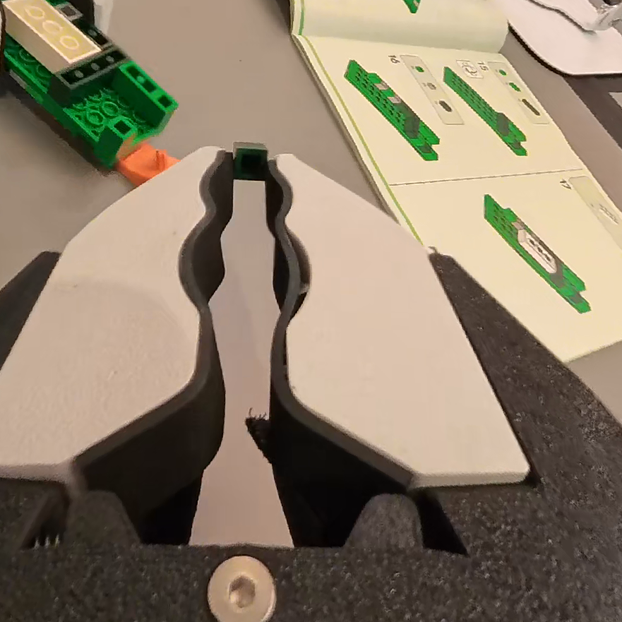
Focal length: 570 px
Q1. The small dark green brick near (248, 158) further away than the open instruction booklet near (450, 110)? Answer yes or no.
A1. No.

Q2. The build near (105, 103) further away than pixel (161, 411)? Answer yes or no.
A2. Yes.

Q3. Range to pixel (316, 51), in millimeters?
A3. 285 mm.

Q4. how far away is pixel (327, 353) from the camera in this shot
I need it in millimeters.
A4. 80 mm.

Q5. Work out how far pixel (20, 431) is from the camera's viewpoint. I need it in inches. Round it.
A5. 3 in.

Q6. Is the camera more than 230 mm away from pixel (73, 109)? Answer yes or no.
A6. No.

